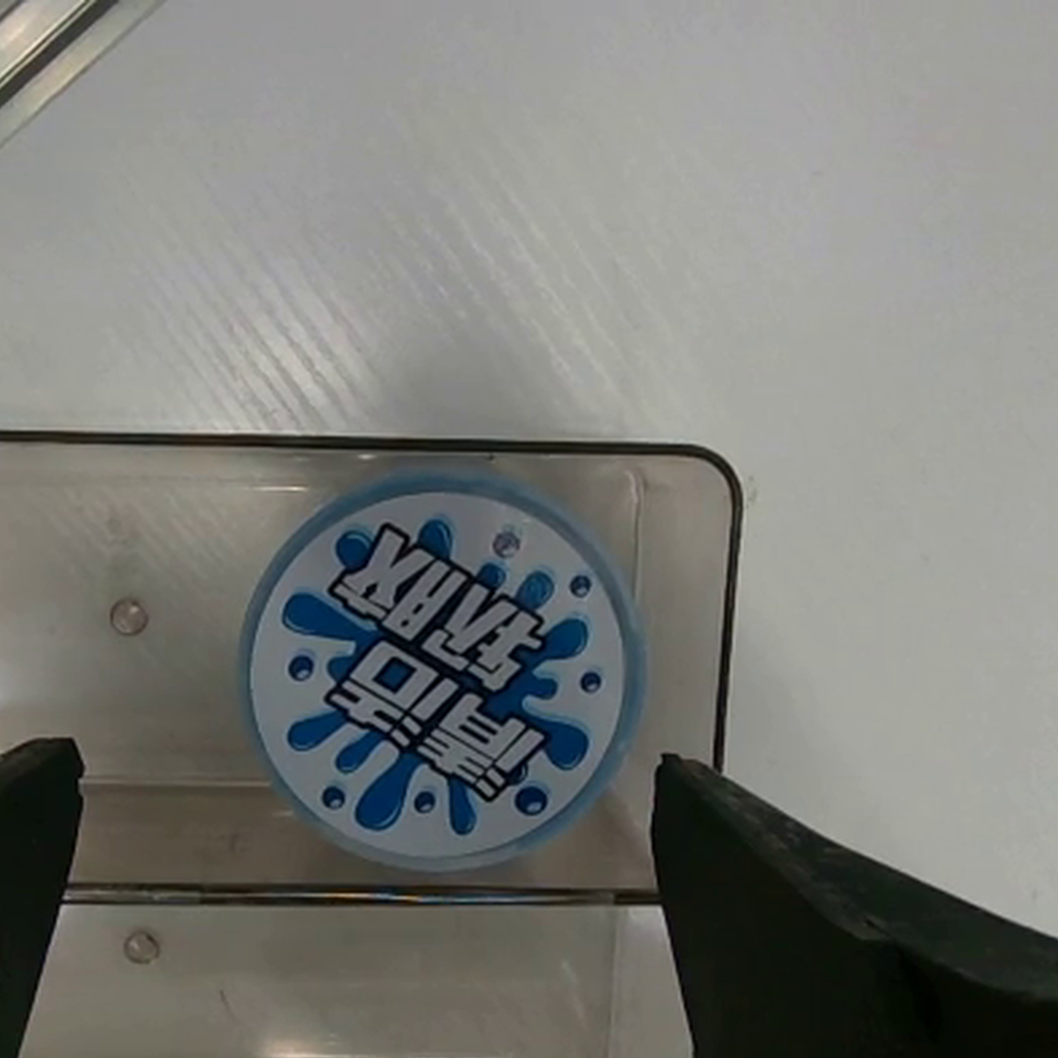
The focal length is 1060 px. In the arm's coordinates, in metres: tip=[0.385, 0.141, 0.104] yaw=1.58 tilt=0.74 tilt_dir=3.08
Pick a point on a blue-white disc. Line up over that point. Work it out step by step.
Blue-white disc: at (440, 652)
Going straight down, the gripper lands at: (356, 747)
Error right in the picture ≈ 0.013 m
Error up in the picture ≈ 0.016 m
Picture right, in the arm's axes = (cos(yaw), sin(yaw)) = (cos(1.58), sin(1.58)) = (-0.009, 1.000)
Picture up, in the arm's axes = (-sin(yaw), cos(yaw)) = (-1.000, -0.009)
Move = error right * picture right + error up * picture up = 0.013 * (-0.009, 1.000) + 0.016 * (-1.000, -0.009) = (-0.016, 0.013) m
New position = tip + move = (0.385, 0.141) + (-0.016, 0.013) = (0.369, 0.154) m
Distance to move = sqrt((-0.016)^2 + 0.013^2) = 0.021 m
Already lined up (within 0.02 m)? 0.021 >= 0.02, so no
